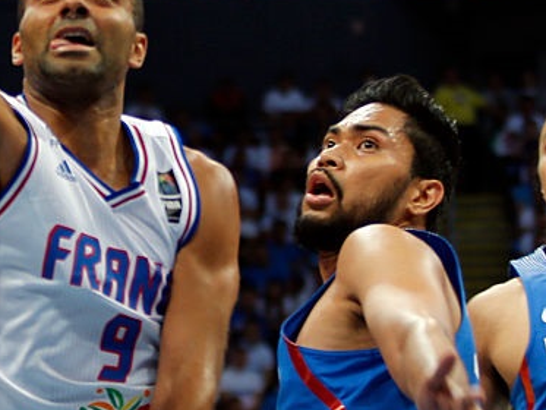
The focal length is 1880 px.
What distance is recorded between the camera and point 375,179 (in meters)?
4.71

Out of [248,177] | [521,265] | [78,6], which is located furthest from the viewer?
[248,177]

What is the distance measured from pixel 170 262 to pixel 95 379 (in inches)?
12.8

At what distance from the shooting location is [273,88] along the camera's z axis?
81.4 ft

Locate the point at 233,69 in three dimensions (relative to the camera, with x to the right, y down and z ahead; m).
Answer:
(-0.55, -1.88, 26.02)

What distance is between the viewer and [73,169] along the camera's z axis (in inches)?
162

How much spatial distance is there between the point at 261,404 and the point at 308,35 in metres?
10.8

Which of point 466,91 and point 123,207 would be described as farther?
point 466,91

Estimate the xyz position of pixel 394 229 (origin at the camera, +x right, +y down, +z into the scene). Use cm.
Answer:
(28, 5, 427)

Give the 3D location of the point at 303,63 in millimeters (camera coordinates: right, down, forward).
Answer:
(428, -1967, 26106)

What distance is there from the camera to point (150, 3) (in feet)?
85.5

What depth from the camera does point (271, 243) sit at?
62.5 ft

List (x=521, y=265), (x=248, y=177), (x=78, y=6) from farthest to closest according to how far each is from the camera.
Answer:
(x=248, y=177)
(x=521, y=265)
(x=78, y=6)

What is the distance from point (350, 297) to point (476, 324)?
4.25 ft

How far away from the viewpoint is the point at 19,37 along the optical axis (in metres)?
4.27

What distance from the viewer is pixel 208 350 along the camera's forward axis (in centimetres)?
420

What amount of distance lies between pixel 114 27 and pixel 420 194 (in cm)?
102

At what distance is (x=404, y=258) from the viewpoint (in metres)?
4.13

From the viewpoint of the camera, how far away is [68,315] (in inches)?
159

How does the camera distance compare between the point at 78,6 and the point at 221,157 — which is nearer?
the point at 78,6

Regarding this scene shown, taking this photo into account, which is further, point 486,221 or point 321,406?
point 486,221

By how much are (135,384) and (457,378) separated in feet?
3.09

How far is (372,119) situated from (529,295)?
38.9 inches
